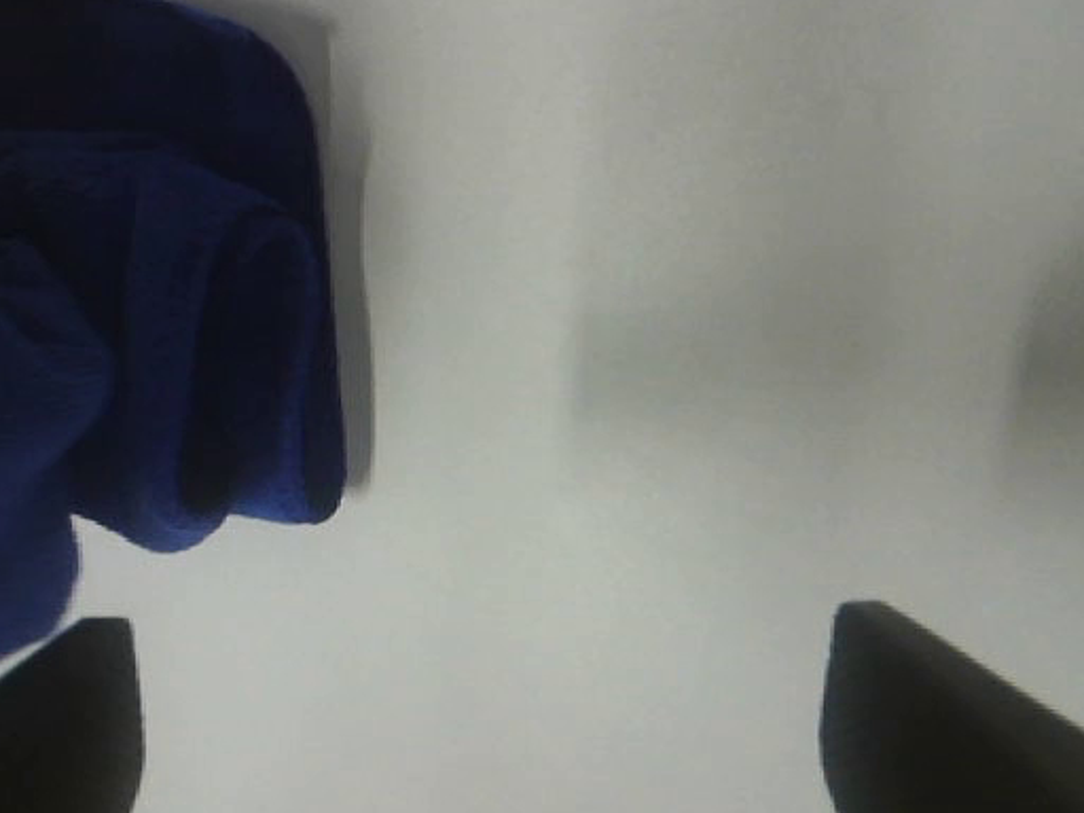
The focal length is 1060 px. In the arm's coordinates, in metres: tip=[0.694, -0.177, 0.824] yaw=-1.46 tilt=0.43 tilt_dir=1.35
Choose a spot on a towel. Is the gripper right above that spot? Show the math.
Towel: pixel (30, 274)
Going straight down, the gripper lands at: (644, 491)
Gap right in the image ≈ -0.095 m
Gap up in the image ≈ 0.039 m
Image right, in the arm's axes = (cos(yaw), sin(yaw)) = (cos(-1.46), sin(-1.46)) = (0.111, -0.994)
Image up, in the arm's axes = (-sin(yaw), cos(yaw)) = (0.994, 0.111)
Move = gap right · image right + gap up · image up = -0.095 · (0.111, -0.994) + 0.039 · (0.994, 0.111) = (0.028, 0.099) m
Target = tip + move = (0.694, -0.177) + (0.028, 0.099) = (0.722, -0.078) m
Length of the move = √(0.028² + 0.099²) = 0.103 m
Lined up (within 0.02 m)? 0.103 ≥ 0.02, so no
